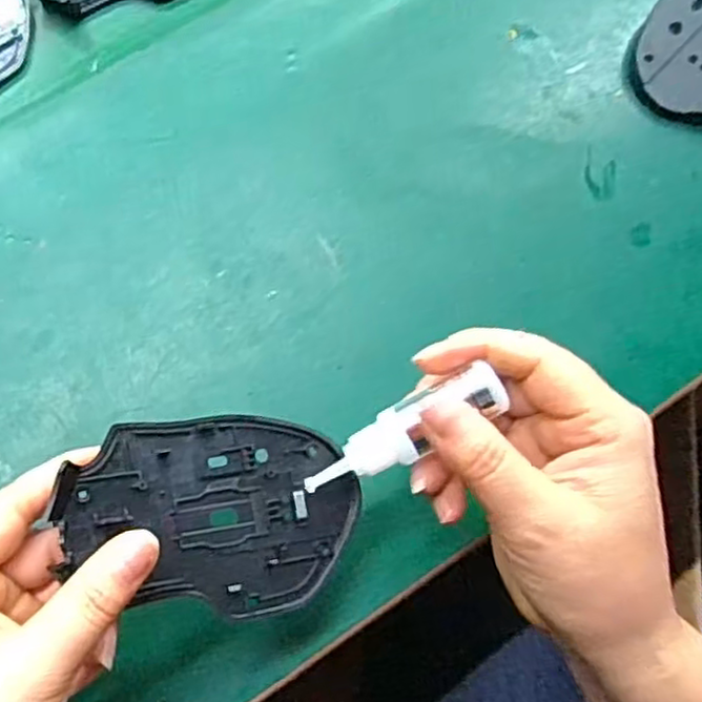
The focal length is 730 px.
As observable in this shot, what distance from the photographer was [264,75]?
394 mm

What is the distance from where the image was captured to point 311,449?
0.290 meters

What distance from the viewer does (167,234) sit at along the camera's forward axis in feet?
1.159

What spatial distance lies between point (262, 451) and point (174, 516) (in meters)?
0.043

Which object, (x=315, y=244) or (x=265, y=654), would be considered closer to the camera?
(x=265, y=654)

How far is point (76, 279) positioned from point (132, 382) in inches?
2.32

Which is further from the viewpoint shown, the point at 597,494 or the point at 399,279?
the point at 399,279

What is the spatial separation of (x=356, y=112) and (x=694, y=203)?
0.562 feet

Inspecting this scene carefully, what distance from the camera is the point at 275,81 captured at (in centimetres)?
39.3

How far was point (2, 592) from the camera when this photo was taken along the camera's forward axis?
0.757ft

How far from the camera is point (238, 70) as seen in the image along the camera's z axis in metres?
0.393

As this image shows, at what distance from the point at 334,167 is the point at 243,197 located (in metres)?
0.048

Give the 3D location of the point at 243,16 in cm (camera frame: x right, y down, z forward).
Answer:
(-6.1, -18.0, 40.6)

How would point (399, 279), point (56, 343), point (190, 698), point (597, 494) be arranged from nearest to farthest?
1. point (597, 494)
2. point (190, 698)
3. point (56, 343)
4. point (399, 279)

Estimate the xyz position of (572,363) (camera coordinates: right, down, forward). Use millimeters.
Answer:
(75, 5, 272)

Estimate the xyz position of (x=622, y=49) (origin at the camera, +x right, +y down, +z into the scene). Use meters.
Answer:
(0.134, -0.152, 0.415)

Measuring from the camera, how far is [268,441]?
0.936 ft

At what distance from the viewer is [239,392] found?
33.6 centimetres

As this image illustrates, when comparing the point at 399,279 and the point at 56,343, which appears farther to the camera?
the point at 399,279

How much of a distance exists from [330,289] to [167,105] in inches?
5.16

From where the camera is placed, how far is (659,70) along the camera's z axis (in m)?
0.411

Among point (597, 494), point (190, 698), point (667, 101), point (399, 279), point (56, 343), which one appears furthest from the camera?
point (667, 101)

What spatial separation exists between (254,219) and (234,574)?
178mm
